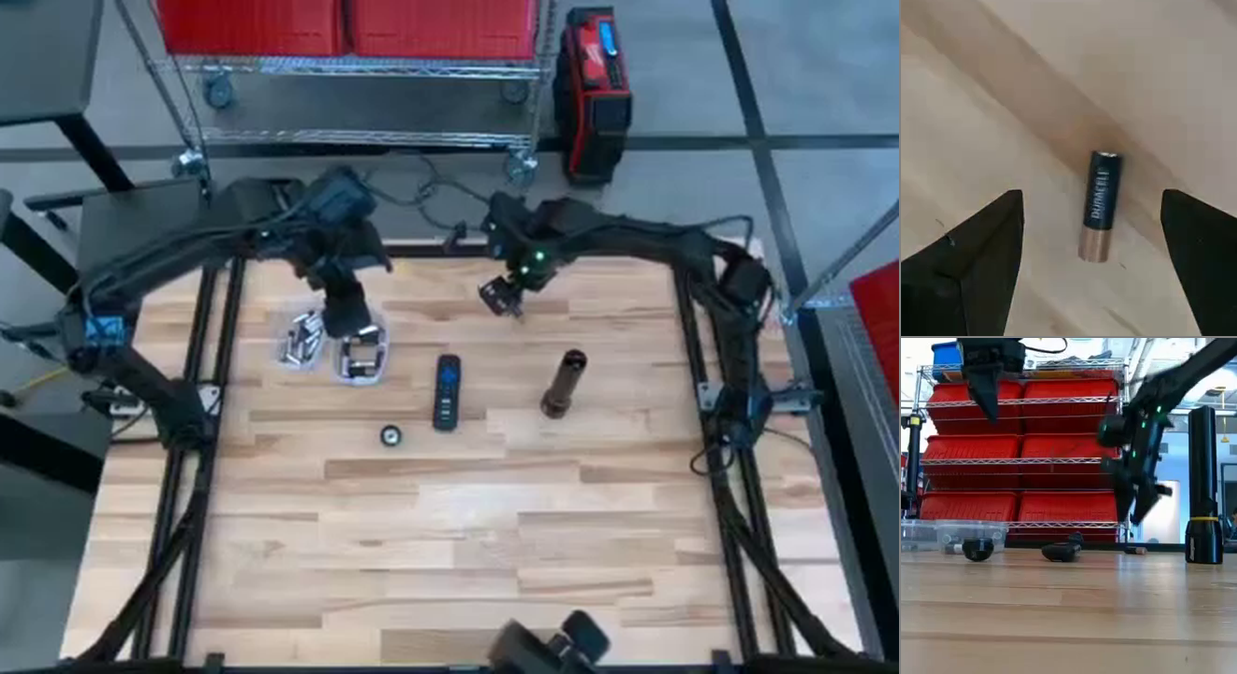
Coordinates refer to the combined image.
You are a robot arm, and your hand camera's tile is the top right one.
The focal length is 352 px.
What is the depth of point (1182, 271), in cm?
9.3
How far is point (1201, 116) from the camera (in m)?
0.151
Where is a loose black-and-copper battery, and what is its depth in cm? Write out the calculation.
Position in the image: (1098, 207)
Edge pixels: (1084, 205), (1115, 209)
Size in the image = √((1115 - 1084)² + (209 - 205)²) = 31 px
Real size ≈ 1.4 cm
Depth = focal length · real size / size in the image = 352 · 1.4 / 31 = 15.9 cm
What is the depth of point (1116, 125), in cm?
15.5
